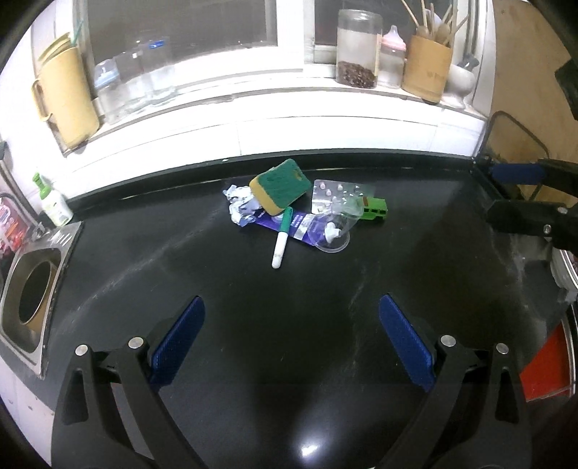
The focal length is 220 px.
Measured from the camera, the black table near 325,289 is 0.282 m away.
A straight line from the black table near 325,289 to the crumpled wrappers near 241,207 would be 0.164 m long.
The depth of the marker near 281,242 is 0.313 m.
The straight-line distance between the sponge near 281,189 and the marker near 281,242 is 0.081 m.
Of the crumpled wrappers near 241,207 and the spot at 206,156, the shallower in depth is the crumpled wrappers near 241,207.
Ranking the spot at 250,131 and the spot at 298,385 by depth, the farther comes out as the spot at 250,131.
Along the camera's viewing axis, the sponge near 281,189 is 0.333 m out.
